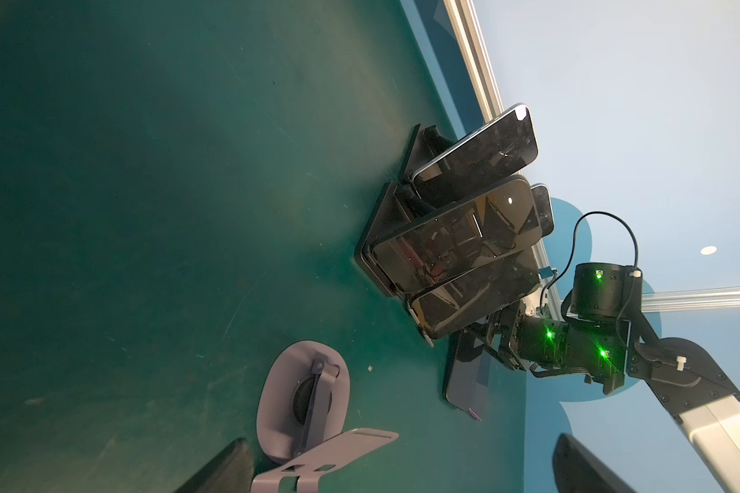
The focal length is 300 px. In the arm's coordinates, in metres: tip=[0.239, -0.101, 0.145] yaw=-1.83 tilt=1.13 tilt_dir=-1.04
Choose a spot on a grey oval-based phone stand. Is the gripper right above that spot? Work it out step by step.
Grey oval-based phone stand: pixel (303, 441)
Where the gripper would land: (199, 406)
Offset right in the image ≈ 0.066 m
Offset up in the image ≈ -0.029 m
Image right, in the arm's axes = (cos(yaw), sin(yaw)) = (cos(-1.83), sin(-1.83)) = (-0.256, -0.967)
Image up, in the arm's axes = (-sin(yaw), cos(yaw)) = (0.967, -0.256)
Move = offset right × image right + offset up × image up = 0.066 × (-0.256, -0.967) + (-0.029) × (0.967, -0.256) = (-0.045, -0.056) m
New position = tip + move = (0.239, -0.101) + (-0.045, -0.056) = (0.194, -0.157) m
Length of the move = √((-0.045)² + (-0.056)²) = 0.072 m
Lined up (within 0.02 m)? 0.072 ≥ 0.02, so no
